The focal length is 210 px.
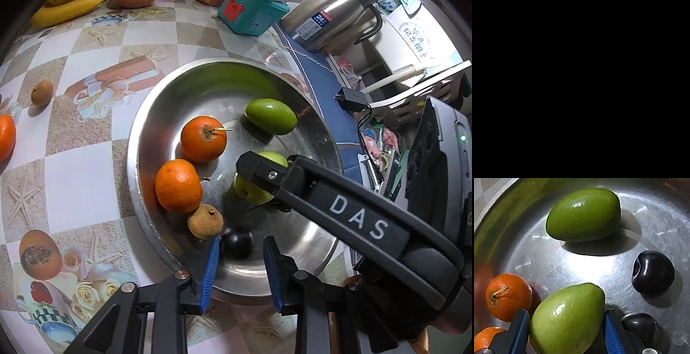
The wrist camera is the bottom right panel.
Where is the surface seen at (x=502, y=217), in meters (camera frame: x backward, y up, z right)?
(-0.165, 0.041, -0.068)

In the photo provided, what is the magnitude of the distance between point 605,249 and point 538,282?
5.9 centimetres

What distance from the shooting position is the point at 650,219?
0.143 metres

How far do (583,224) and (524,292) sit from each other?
0.063 m

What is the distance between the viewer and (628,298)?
13.7cm

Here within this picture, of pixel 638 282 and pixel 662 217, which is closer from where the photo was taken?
pixel 638 282

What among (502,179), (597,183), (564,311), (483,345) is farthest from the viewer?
(502,179)

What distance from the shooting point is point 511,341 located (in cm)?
8.7

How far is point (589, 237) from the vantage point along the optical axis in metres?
0.136

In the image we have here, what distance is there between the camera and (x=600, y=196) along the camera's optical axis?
0.124 meters

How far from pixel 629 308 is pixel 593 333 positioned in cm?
3.5

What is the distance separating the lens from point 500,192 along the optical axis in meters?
0.157

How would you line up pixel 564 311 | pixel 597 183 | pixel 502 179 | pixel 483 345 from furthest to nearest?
pixel 502 179, pixel 597 183, pixel 483 345, pixel 564 311

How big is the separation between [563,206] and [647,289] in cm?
7.5

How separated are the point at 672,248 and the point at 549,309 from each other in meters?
0.091

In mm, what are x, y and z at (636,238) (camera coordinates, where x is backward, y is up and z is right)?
(-144, 19, 39)

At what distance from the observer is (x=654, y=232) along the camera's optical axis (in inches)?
5.53

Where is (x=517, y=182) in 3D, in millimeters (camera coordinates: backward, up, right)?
(-155, 69, -52)

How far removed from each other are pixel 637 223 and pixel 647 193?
0.083ft

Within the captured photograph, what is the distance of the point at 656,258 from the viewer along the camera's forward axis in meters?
0.115

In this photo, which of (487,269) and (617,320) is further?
(487,269)

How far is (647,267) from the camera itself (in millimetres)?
116

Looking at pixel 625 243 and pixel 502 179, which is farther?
pixel 502 179
